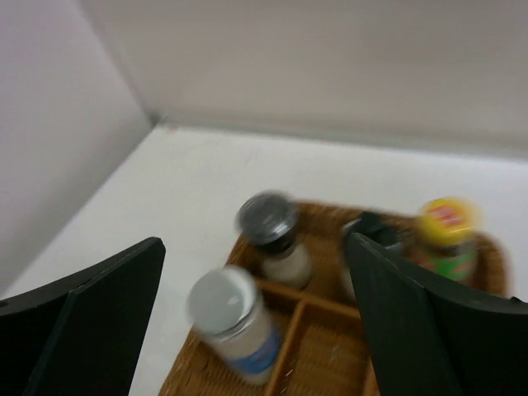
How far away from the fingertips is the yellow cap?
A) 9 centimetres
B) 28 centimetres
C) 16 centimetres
C
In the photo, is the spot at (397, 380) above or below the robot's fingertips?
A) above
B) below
B
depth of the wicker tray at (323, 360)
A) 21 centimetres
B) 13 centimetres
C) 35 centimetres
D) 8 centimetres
C
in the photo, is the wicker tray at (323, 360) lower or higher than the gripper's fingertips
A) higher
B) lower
B
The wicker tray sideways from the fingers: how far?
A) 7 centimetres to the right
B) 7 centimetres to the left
A
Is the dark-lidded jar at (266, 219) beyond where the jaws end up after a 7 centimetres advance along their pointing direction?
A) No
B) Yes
B
